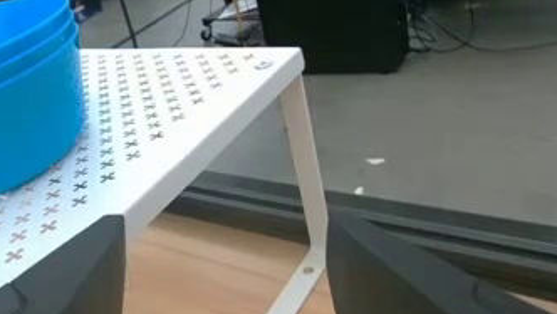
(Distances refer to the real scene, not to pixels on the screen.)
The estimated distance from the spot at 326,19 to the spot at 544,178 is 1.20 m.
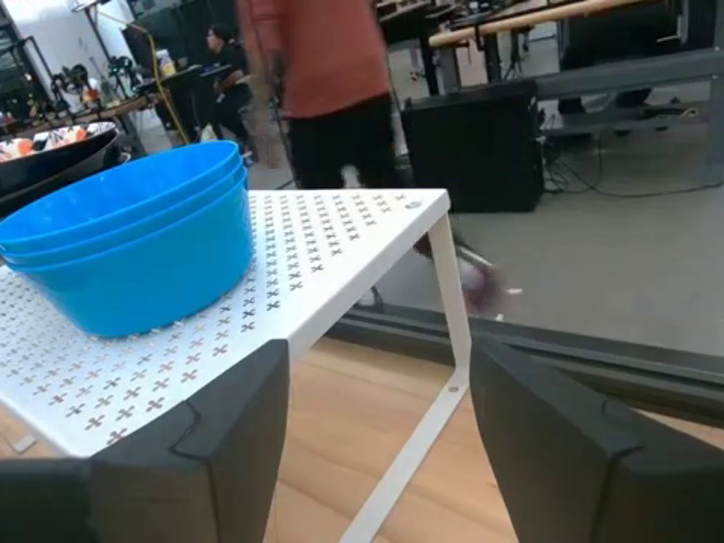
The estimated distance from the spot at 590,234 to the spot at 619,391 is 2.16 m.
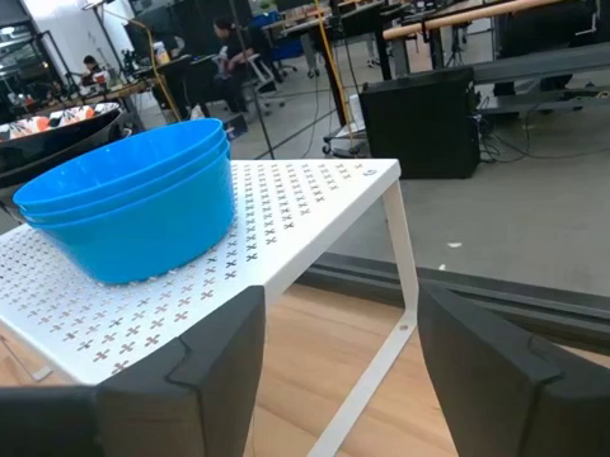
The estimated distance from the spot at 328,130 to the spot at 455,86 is 1.92 m.
